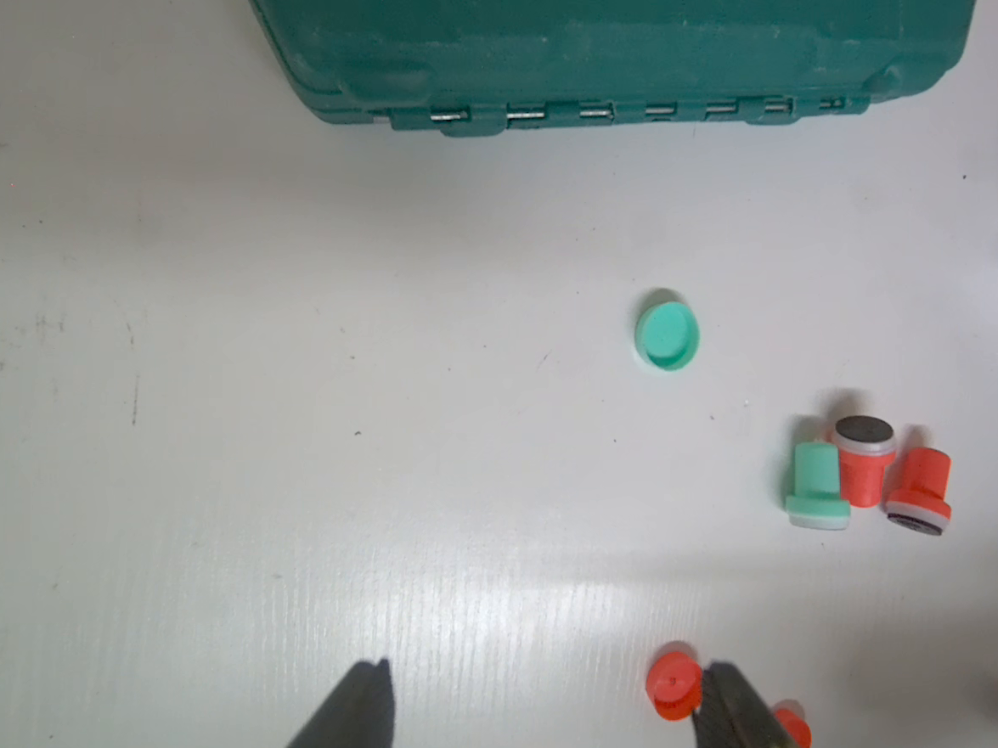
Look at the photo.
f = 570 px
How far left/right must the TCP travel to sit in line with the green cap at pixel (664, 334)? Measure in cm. Right by 4.9cm
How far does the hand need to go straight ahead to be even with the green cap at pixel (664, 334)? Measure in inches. 6.1in
